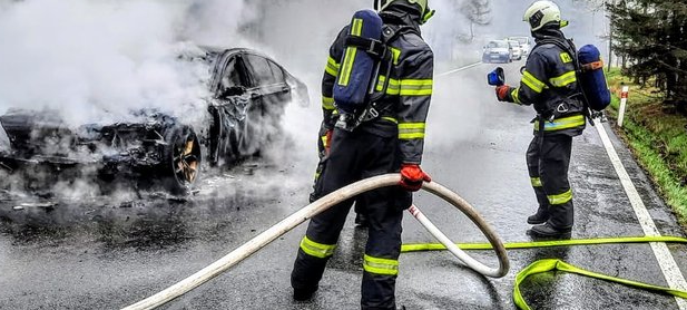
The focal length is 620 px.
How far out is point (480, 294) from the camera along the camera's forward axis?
3842mm

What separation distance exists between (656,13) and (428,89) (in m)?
10.7

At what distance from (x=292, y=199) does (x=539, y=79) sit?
8.18ft

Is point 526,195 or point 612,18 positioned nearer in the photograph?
point 526,195

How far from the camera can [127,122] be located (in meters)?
5.30

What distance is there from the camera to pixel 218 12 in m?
10.3

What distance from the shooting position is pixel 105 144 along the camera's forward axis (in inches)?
208

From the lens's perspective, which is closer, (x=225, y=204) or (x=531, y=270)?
(x=531, y=270)

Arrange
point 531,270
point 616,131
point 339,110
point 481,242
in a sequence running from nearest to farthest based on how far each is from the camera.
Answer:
point 339,110, point 531,270, point 481,242, point 616,131

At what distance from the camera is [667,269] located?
4.45 m

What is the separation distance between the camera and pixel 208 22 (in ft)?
32.9

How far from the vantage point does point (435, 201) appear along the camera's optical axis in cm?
608

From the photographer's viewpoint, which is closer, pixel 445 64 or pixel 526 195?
pixel 526 195

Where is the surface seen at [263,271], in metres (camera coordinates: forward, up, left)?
(4.05, -0.76, 0.52)

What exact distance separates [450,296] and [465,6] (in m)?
32.8

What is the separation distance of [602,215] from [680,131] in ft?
22.2

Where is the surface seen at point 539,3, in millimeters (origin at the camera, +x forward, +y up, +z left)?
(5252, 1292, -1679)

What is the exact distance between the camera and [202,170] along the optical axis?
613 centimetres

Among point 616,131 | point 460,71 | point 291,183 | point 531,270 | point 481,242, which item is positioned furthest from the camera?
point 460,71

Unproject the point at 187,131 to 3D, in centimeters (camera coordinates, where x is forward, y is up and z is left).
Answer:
(568, 22, 143)

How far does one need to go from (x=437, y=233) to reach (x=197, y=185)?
8.67 feet

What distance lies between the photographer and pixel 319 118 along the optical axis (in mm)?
9923

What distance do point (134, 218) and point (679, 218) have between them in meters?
5.06
